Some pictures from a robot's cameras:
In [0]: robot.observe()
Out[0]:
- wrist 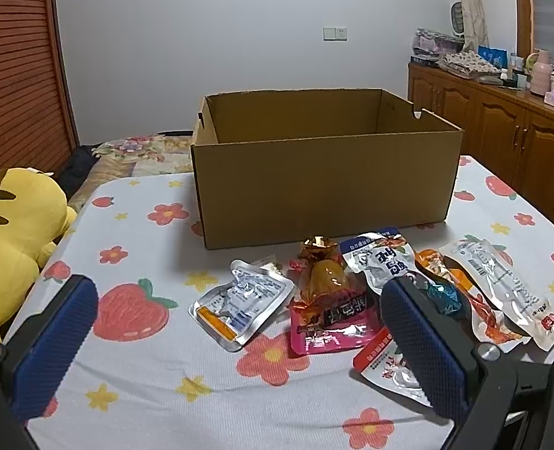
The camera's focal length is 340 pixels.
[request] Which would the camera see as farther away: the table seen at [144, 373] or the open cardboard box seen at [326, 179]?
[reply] the open cardboard box
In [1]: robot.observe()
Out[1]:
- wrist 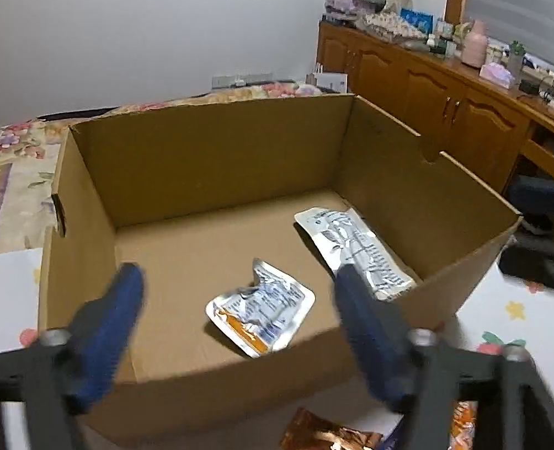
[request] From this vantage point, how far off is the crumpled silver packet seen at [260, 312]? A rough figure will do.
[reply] about 10 in
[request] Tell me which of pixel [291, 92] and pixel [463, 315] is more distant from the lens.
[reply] pixel [291, 92]
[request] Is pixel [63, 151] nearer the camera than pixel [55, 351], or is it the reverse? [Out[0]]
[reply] pixel [55, 351]
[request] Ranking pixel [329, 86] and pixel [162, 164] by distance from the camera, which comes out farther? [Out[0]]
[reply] pixel [329, 86]
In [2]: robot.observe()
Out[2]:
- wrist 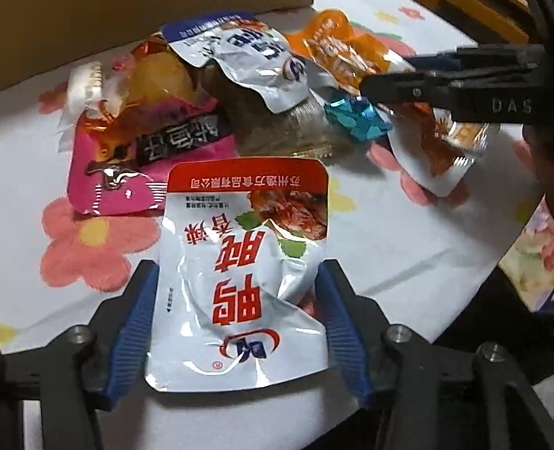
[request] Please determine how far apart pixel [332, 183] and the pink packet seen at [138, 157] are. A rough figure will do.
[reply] about 4 in
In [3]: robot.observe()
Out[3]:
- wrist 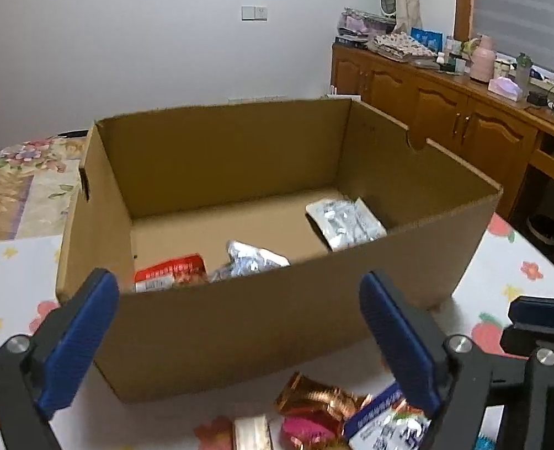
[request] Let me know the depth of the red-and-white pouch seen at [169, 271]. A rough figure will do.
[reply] about 11 in
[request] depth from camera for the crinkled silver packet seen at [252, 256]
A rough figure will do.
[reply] about 12 in
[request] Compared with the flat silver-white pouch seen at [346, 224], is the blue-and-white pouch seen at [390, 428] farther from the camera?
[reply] nope
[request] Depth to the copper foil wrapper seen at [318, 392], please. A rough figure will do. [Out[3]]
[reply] about 8 in
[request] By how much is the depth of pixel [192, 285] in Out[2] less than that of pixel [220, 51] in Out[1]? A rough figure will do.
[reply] 69 in
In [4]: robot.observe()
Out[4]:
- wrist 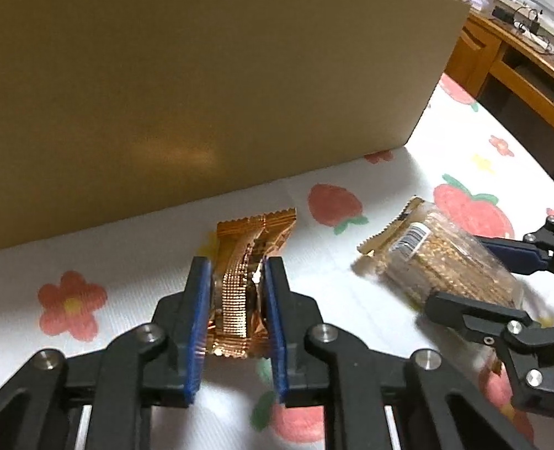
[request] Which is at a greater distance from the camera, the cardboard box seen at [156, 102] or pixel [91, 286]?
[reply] pixel [91, 286]
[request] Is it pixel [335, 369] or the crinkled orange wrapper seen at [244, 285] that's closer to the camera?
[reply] pixel [335, 369]
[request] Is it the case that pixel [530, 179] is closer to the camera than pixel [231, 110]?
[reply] nope
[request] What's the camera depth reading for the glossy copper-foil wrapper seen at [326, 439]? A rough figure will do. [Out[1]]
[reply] about 7 in
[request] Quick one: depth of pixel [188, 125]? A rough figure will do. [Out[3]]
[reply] about 13 in
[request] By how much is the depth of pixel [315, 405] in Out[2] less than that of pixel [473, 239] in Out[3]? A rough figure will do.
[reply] 5 in
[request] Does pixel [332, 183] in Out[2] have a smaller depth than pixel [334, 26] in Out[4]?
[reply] nope
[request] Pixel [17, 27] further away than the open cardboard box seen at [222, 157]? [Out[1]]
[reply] yep
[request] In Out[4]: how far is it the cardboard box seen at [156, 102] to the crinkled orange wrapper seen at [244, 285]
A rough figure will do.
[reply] about 3 in
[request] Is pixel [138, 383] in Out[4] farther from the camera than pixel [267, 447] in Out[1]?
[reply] nope
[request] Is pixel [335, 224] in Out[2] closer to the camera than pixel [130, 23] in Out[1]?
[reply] yep
